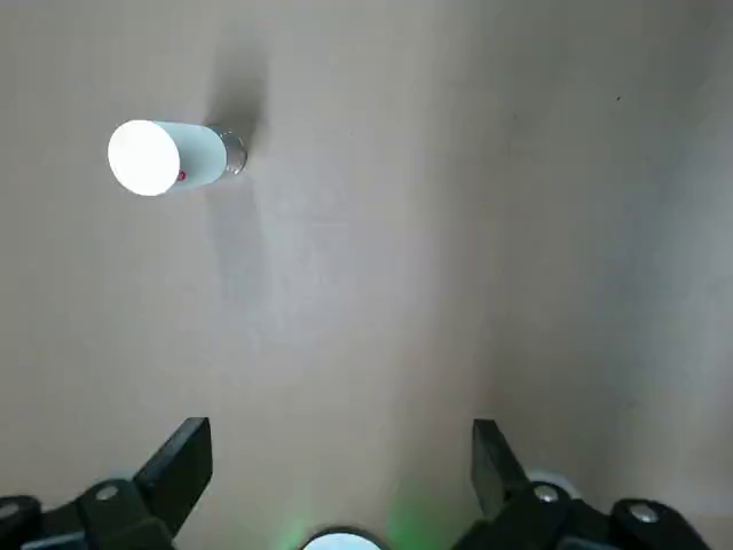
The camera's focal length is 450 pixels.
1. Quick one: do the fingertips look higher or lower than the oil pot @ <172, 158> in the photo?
lower
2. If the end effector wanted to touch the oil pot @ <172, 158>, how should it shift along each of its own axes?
left by 154 millimetres, then up by 123 millimetres, then forward by 216 millimetres
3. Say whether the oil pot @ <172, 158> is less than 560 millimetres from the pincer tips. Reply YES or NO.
YES
